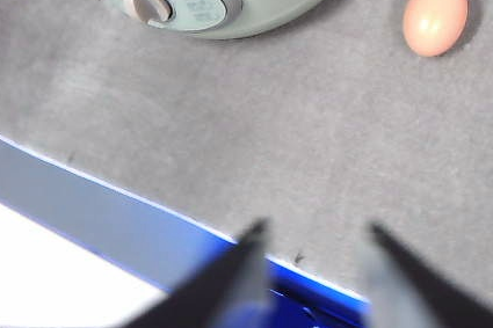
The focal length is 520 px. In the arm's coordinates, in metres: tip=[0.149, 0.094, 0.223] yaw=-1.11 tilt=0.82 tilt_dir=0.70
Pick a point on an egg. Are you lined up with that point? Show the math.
Egg: pixel (435, 15)
Spot straight below the gripper: (398, 310)
Gap right in the picture ≈ 0.040 m
Gap up in the picture ≈ 0.186 m
Picture right, in the arm's axes = (cos(yaw), sin(yaw)) = (cos(-1.11), sin(-1.11)) = (0.445, -0.896)
Picture up, in the arm's axes = (-sin(yaw), cos(yaw)) = (0.896, 0.445)
Move = gap right × picture right + gap up × picture up = 0.040 × (0.445, -0.896) + 0.186 × (0.896, 0.445) = (0.184, 0.047) m
Goal = tip + move = (0.149, 0.094) + (0.184, 0.047) = (0.333, 0.141) m
Length of the move = √(0.184² + 0.047²) = 0.190 m
Lined up (within 0.02 m)? 0.190 ≥ 0.02, so no
